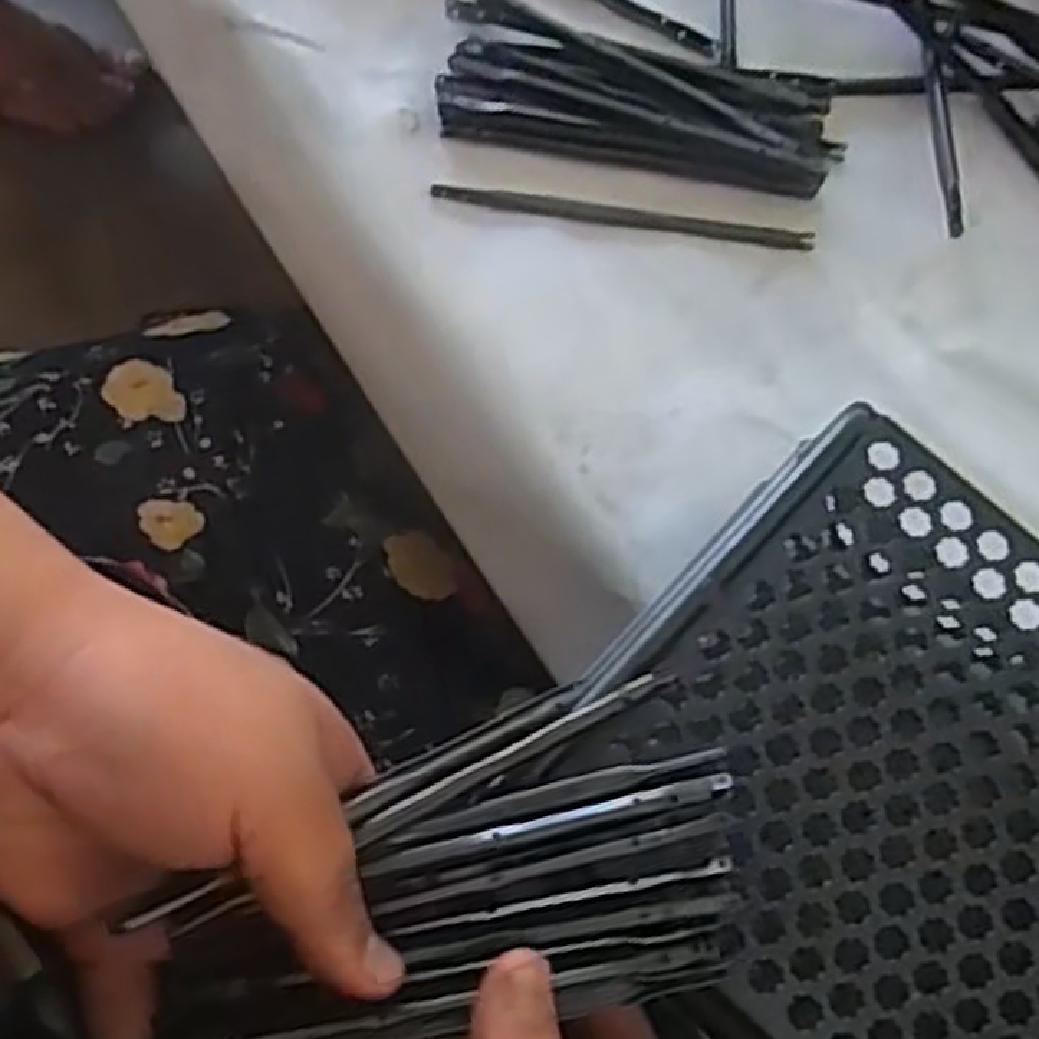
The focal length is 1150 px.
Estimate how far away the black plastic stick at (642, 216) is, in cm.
40.9
